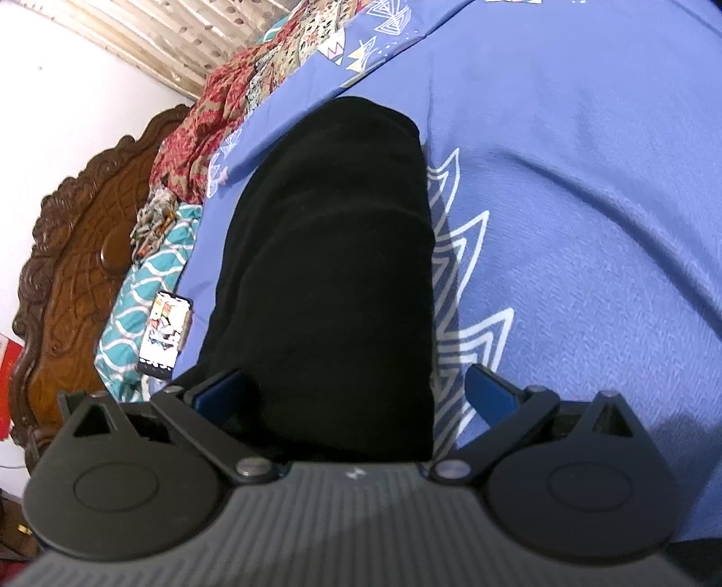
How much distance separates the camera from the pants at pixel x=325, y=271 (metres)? 0.136 metres
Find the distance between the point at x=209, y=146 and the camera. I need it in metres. 0.934 metres
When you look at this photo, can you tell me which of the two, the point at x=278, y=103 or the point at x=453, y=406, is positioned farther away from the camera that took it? the point at x=278, y=103
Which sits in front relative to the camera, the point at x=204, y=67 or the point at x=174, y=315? the point at x=174, y=315
